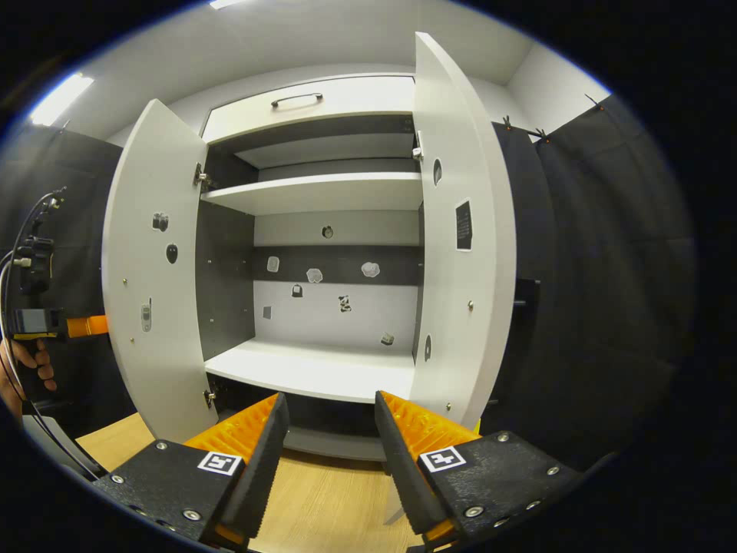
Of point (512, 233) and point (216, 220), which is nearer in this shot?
point (512, 233)

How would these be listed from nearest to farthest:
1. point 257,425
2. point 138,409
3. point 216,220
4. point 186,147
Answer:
point 257,425, point 138,409, point 186,147, point 216,220

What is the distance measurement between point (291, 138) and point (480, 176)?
1.474 feet

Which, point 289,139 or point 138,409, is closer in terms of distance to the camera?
point 138,409

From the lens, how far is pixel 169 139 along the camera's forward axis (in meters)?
0.260

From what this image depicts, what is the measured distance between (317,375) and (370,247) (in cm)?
32.3

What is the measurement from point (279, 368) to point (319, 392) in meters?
0.121

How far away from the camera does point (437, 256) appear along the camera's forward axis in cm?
25.8

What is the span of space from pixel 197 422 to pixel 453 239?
1.881ft

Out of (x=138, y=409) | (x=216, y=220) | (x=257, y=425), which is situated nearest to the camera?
(x=257, y=425)

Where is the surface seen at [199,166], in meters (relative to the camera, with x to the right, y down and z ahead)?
(-0.325, -0.259, 0.363)

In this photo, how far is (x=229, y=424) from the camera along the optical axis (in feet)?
0.287

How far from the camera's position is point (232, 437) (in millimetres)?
77

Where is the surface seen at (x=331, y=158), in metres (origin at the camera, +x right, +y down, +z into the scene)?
(-0.079, -0.326, 0.535)

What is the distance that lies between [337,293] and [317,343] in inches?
6.05

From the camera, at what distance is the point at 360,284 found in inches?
21.75

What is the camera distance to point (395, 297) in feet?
1.791

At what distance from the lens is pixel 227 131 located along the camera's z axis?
0.362 m

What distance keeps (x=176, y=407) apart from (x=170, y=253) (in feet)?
1.078

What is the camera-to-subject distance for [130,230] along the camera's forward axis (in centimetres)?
22.8

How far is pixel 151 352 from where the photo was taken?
0.262 m

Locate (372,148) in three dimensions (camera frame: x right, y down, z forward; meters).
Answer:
(0.021, -0.321, 0.484)

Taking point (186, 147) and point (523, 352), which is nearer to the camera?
point (186, 147)
